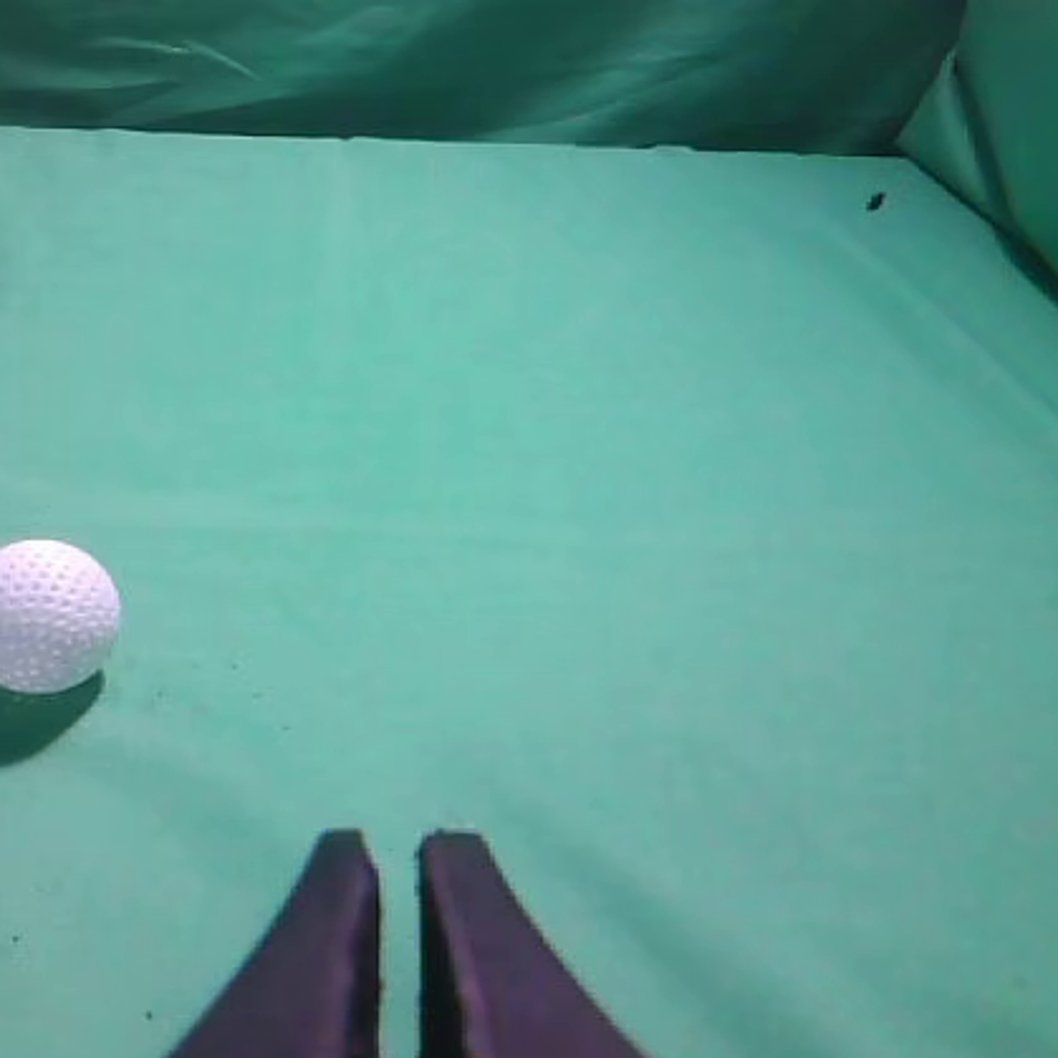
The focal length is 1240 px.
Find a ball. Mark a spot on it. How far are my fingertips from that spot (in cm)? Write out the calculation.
Where the fingertips would meet: pixel (387, 820), depth ≈ 12.1 cm
Ball: pixel (44, 604), depth ≈ 30.8 cm
Forward = object depth - fingertip depth = 30.8 - 12.1 = 18.7 cm
Right of the fingertips ≈ -8.7 cm
Down from the fingertips ≈ -1.4 cm
Distance = √(forward² + right² + down²) = √(18.7² + (-8.7)² + (-1.4)²) = 20.7 cm
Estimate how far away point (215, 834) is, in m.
0.294
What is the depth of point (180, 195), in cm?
60.8
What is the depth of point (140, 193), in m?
0.611
